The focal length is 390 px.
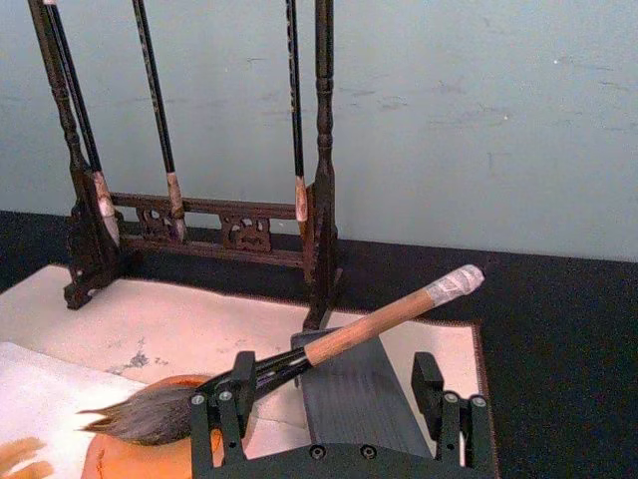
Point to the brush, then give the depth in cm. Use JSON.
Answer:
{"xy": [369, 323], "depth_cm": 23.6}

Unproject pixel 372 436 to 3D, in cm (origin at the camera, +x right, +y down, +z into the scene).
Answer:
(2.9, 10.1, 20.1)

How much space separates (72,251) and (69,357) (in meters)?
0.11

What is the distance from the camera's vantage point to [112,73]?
51.0 cm

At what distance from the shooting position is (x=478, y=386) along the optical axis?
284 millimetres

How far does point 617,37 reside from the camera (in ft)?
1.16

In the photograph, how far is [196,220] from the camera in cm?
57.8

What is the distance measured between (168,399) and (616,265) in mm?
459

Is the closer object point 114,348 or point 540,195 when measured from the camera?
point 114,348

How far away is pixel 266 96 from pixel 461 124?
22.5 cm

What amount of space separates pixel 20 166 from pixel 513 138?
721 millimetres

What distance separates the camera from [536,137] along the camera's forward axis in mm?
408

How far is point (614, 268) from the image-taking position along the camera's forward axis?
416mm

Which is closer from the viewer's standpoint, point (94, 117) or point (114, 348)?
point (114, 348)

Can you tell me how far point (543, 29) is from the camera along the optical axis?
0.37 meters

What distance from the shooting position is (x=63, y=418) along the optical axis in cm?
28.0

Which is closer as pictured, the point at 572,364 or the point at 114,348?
the point at 572,364

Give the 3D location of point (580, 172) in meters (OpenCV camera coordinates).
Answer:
(0.279, -0.072, 0.411)
